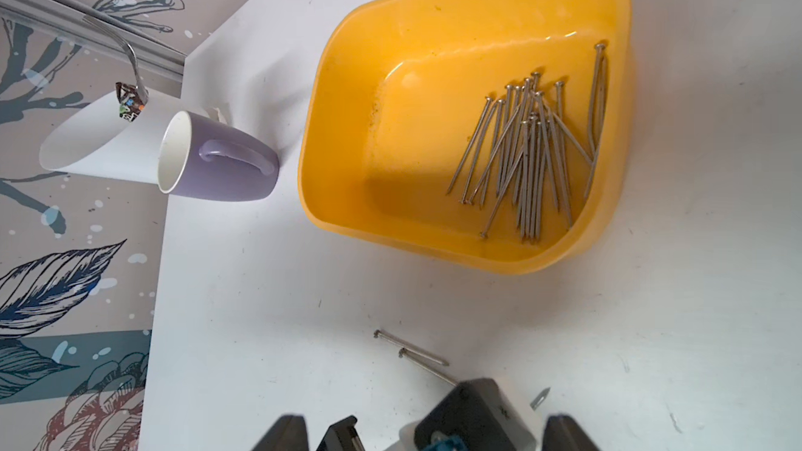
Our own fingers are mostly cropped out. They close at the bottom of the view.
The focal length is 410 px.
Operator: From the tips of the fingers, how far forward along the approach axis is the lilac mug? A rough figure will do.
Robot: 32 centimetres
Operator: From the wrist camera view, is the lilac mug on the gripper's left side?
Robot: yes
